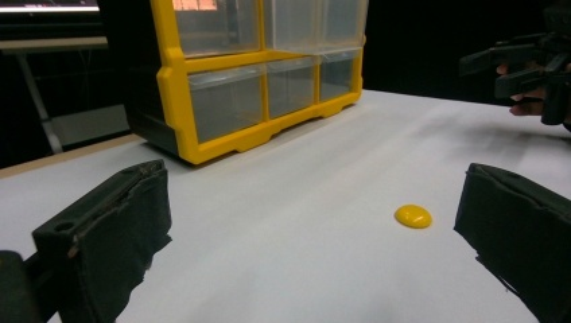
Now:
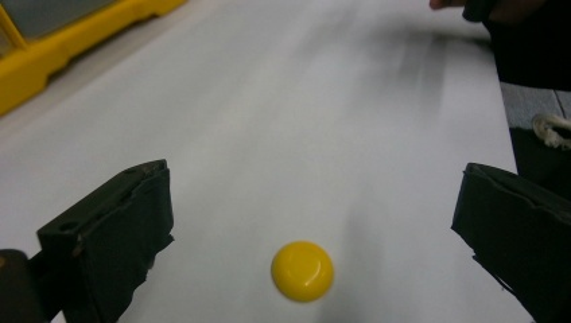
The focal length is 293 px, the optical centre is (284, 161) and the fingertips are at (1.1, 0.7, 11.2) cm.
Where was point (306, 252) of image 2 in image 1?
[415, 209]
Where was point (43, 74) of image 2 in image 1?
[269, 134]
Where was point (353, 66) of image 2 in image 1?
[449, 144]
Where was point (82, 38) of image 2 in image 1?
[289, 121]
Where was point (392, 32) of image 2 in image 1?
[483, 130]
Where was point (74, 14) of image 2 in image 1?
[288, 110]
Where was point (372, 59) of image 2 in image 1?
[464, 142]
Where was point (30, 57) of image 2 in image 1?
[269, 124]
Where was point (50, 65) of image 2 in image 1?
[273, 131]
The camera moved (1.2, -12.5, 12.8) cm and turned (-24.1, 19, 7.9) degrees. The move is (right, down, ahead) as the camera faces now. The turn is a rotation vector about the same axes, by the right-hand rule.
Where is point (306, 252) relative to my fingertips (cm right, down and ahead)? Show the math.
In image 1: (415, 209)
Lens distortion: small
Corrected for the turn = (415, 209) rotated by (24.1, -19, -7.9) degrees = (308, 73)
Parallax in y = 73 - 252 = -179 px
Pixels from centre = 73 - 161 = -88 px
Depth = (focal length * move down - pixels from centre * move ahead) / parallax = (293 * (-12.5) - (-88) * 12.8) / (-179) = (-3662.5 - (-1126.4)) / (-179) = -2536.1 / (-179) = 14.2 cm
Right of the camera = (x - centre x) * depth / focal length = (306 - 284) * 14.2 / 293 = 1.1 cm
Down from the camera = (y - centre y) * depth / focal length = (252 - 161) * 14.2 / 293 = 4.4 cm
Offset = (right, down, depth) - fingertips = (1.1, 4.4, 14.2) - (1.1, 0.7, 11.2) = (0.0, 3.7, 3.0) cm
Between the fingers? no
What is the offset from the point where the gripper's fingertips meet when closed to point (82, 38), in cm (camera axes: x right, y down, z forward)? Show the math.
In image 1: (289, 121)
Lens distortion: small
Corrected for the turn = (289, 121) rotated by (24.1, -19, -7.9) degrees = (162, -22)
Parallax in x = 162 - 82 = 80 px
Pixels from centre = 162 - 284 = -122 px
Depth = (focal length * move right - pixels from centre * move ahead) / parallax = (293 * 1.2 - (-122) * 12.8) / 80 = (351.6 - (-1561.6)) / 80 = 1913.2 / 80 = 23.9 cm
Right of the camera ≈ -16.7 cm
Down from the camera ≈ -10.2 cm
Offset = (right, down, depth) - fingertips = (-16.7, -10.2, 23.9) - (1.1, 0.7, 11.2) = (-17.8, -10.9, 12.7) cm
Between the fingers? no
